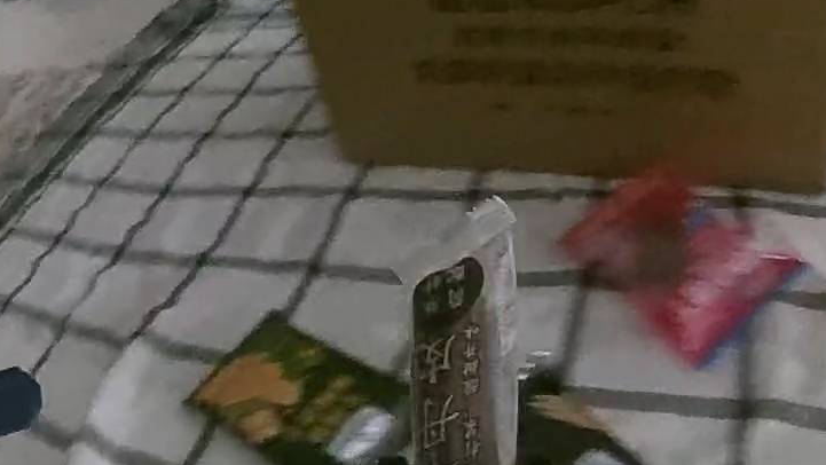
### From this photo, how wide is the red pack, in millimeters?
47 millimetres.

